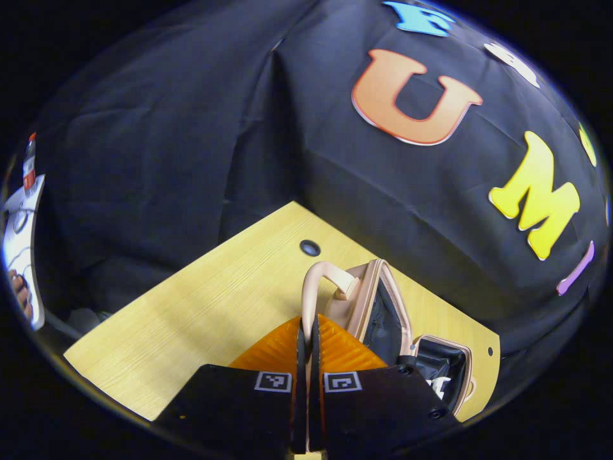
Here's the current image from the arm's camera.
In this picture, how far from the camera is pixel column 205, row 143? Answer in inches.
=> Close to 17.7 inches.
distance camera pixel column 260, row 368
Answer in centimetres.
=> Approximately 7.3 centimetres.
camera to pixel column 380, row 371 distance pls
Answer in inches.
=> About 2.4 inches.
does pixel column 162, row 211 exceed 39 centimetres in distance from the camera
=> yes
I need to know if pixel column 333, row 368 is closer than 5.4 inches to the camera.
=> yes
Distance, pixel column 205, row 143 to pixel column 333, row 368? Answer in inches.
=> About 22.8 inches.
